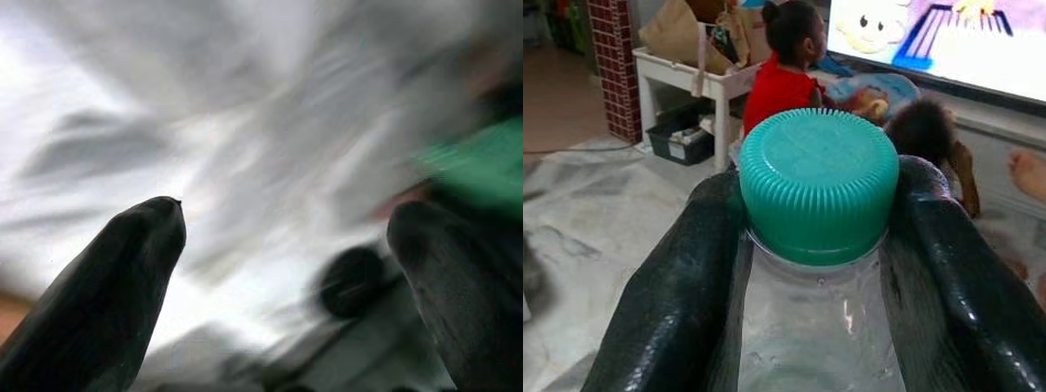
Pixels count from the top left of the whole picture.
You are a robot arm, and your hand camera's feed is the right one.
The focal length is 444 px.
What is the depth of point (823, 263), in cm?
8.1
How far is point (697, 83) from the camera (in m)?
1.449
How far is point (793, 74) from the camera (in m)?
1.155
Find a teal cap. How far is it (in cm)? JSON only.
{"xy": [818, 184], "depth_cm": 7.3}
